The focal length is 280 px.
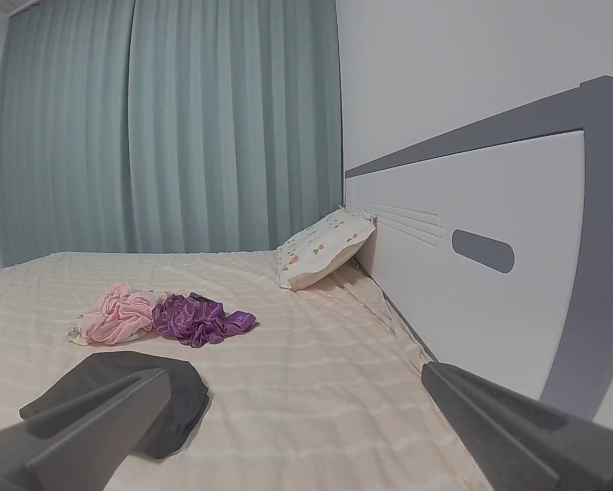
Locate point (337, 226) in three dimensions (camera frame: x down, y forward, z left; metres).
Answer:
(-0.070, 1.038, -0.117)

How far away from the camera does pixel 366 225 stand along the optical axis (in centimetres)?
95.9

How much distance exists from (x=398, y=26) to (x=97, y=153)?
7.180 ft

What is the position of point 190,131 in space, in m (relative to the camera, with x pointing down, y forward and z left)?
(-0.794, 1.753, 0.809)

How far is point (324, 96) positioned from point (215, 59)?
0.830m

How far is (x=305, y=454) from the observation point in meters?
0.337

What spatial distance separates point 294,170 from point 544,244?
1.748 metres

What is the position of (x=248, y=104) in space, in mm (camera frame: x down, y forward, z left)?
(-968, 1738, 392)

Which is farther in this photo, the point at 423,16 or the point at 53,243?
the point at 53,243

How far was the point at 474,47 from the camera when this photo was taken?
32.5 centimetres

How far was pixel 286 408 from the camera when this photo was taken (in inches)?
16.98

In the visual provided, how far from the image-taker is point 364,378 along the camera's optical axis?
1.660 ft

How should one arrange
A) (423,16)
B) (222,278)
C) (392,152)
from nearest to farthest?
1. (423,16)
2. (392,152)
3. (222,278)

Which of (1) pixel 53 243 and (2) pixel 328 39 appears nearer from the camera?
(2) pixel 328 39

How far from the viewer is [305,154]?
185.6 cm

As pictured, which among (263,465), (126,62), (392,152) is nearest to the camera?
(263,465)

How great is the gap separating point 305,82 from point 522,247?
6.094 feet

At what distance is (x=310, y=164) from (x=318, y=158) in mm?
71

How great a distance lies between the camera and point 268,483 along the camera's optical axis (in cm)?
28.8

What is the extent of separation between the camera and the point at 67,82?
1.591 m

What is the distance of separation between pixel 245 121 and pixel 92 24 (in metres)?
1.699

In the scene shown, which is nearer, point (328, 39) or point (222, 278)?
point (222, 278)

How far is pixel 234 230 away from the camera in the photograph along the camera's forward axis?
190.1 centimetres
